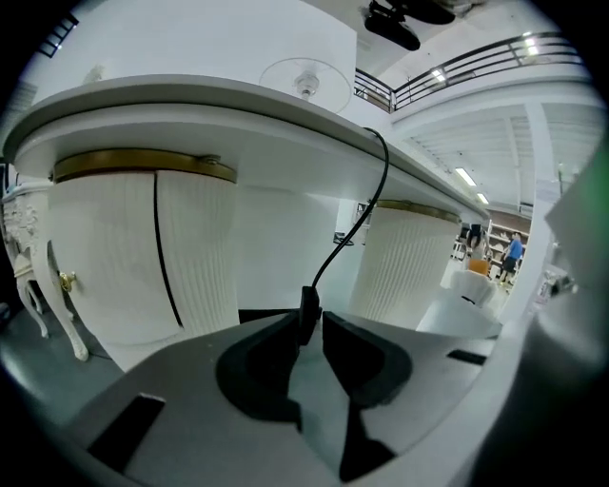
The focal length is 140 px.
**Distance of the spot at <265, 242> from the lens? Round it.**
Estimated at 65 centimeters.

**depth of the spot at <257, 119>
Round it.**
9 centimeters, roughly.

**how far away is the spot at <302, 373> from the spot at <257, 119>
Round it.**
About 79 centimeters, straight-line.

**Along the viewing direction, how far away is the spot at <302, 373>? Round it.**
Looks like 51 centimeters.

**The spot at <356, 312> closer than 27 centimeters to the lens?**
no

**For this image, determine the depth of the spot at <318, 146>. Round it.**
Its depth is about 11 centimeters.

